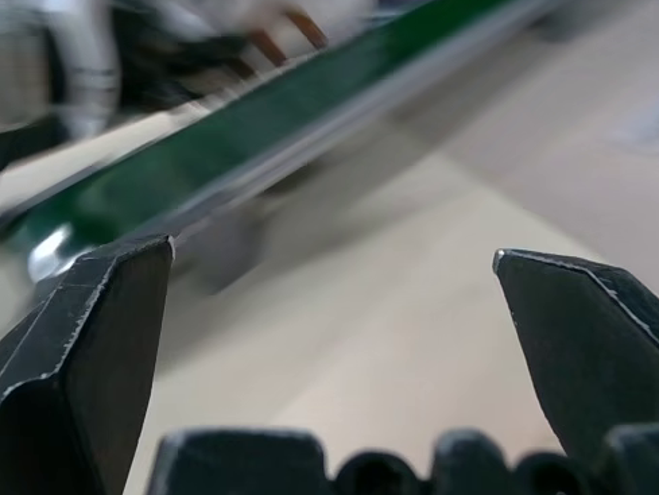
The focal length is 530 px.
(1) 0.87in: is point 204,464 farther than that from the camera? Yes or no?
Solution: Yes
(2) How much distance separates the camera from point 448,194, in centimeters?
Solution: 39.2cm
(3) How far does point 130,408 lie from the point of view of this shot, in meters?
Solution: 0.075m
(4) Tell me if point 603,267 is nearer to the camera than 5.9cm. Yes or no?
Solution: No
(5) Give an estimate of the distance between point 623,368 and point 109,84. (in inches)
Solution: 10.3in
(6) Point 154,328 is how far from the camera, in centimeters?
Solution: 9.1cm
